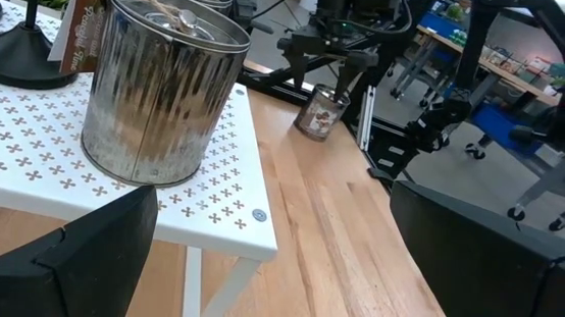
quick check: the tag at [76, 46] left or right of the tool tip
left
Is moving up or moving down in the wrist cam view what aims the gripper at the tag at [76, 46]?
up
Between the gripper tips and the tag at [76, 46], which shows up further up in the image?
the tag at [76, 46]
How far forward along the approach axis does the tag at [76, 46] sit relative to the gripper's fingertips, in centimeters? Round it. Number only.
9
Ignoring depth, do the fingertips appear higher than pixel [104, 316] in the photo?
yes
